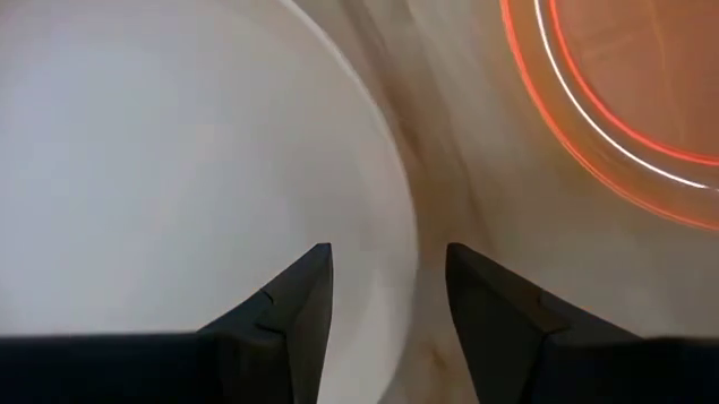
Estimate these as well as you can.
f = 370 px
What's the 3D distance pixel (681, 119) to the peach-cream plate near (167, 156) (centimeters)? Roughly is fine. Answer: Estimated: 16 cm.
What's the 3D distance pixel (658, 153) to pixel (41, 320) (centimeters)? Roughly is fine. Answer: Estimated: 23 cm.
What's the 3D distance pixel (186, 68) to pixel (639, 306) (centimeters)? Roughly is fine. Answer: Estimated: 17 cm.
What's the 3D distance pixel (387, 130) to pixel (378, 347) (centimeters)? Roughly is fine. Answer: Estimated: 8 cm.
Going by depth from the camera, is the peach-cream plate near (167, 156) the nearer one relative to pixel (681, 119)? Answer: No.
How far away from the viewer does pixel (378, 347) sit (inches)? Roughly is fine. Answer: I'd say 5 in.
